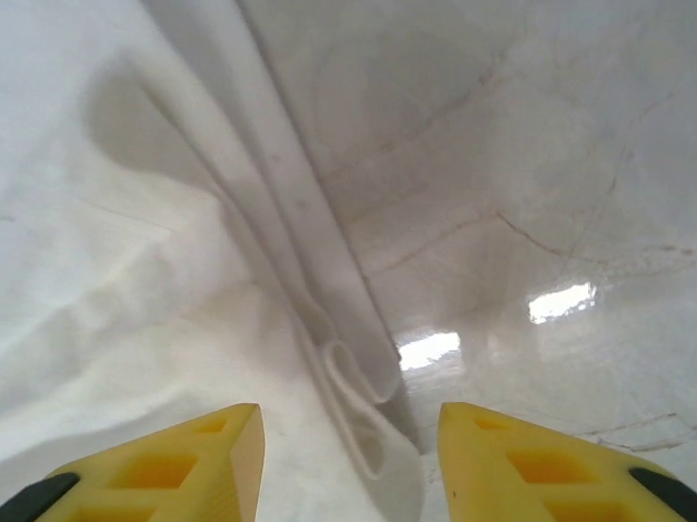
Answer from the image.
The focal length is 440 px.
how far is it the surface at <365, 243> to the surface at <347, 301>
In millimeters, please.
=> 17 millimeters
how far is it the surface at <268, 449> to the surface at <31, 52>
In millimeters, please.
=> 124 millimeters
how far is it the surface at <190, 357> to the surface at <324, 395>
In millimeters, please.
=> 41 millimeters
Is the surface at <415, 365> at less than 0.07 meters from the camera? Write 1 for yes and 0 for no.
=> 0
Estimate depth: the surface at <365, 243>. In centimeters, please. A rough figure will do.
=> 11 centimeters
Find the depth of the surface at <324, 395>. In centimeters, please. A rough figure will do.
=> 12 centimeters
